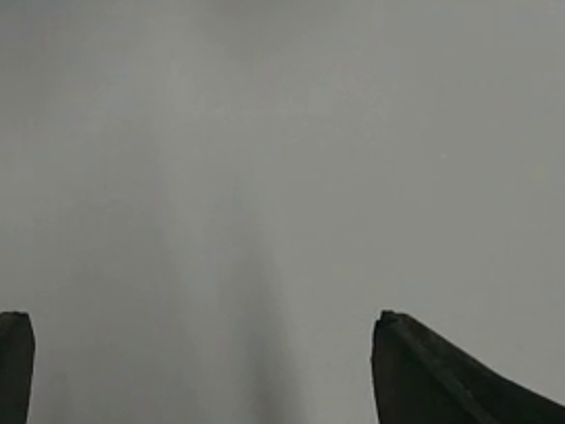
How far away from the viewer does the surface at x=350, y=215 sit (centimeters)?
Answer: 31.3cm
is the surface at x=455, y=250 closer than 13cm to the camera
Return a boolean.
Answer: false
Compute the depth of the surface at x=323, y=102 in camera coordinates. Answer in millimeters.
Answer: 331mm
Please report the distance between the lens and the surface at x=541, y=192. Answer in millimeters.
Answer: 330mm
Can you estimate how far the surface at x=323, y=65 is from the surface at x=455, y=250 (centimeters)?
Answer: 9.2cm
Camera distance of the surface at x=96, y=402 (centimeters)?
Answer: 27.0cm
